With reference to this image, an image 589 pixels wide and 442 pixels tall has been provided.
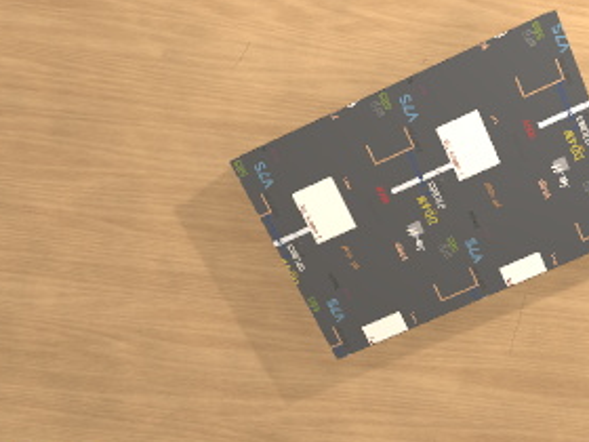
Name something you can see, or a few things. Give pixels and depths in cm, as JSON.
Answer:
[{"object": "book", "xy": [440, 188], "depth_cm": 40.6}]

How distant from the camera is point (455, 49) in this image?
15.92 inches

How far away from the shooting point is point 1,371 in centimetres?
53.7

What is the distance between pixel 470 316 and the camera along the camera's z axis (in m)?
0.449

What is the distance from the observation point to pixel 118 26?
17.67 inches
